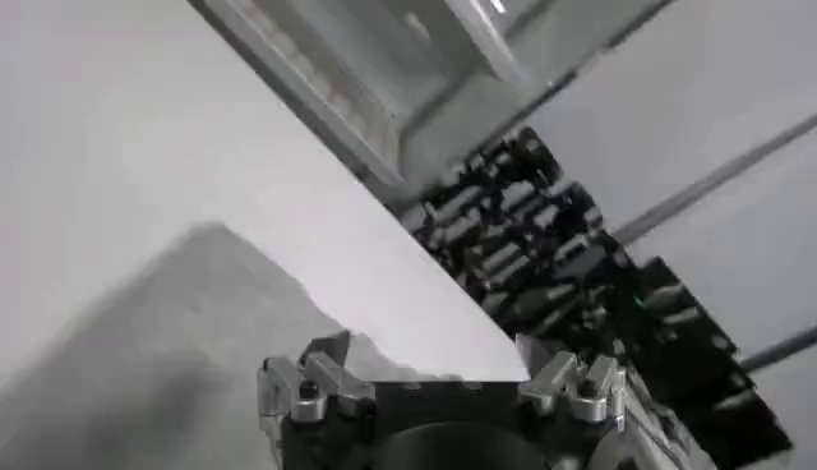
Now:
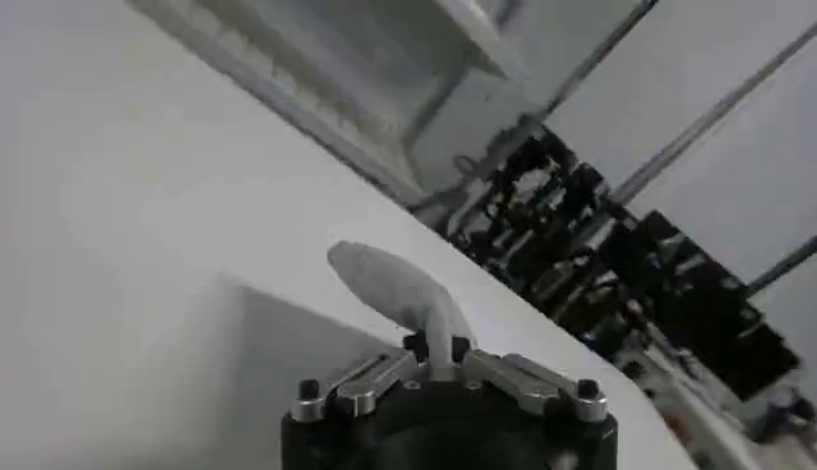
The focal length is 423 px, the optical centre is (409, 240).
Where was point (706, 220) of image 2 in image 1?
[713, 278]
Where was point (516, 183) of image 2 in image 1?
[503, 191]
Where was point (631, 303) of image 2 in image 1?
[616, 343]
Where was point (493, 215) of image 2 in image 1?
[473, 218]
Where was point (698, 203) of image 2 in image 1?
[706, 259]
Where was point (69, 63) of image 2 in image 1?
out of view
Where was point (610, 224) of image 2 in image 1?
[600, 256]
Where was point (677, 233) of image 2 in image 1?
[676, 283]
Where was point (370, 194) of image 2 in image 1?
[310, 141]
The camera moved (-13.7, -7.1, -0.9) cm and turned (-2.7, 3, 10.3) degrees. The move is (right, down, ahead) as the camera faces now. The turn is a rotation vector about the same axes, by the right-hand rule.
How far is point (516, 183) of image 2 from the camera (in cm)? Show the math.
Same point in image 1: (503, 191)
Lens distortion: small
Without the rotation = (503, 191) rotated by (2.7, -3, -10.3) degrees = (469, 157)
Parallax in x = 469 - 516 = -47 px
Pixels from centre = 469 - 409 = 60 px
Depth = (focal length · move right - pixels from centre · move ahead) / parallax = (423 · (-13.7) - 60 · (-0.9)) / (-47) = (-5795.1 - (-54)) / (-47) = -5741.1 / (-47) = 122.2 cm
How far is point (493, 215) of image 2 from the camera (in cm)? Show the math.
Same point in image 1: (473, 218)
Lens distortion: small
Without the rotation = (473, 218) rotated by (2.7, -3, -10.3) degrees = (444, 189)
Parallax in x = 444 - 493 = -49 px
Pixels from centre = 444 - 409 = 35 px
Depth = (focal length · move right - pixels from centre · move ahead) / parallax = (423 · (-13.7) - 35 · (-0.9)) / (-49) = (-5795.1 - (-31.5)) / (-49) = -5763.6 / (-49) = 117.6 cm
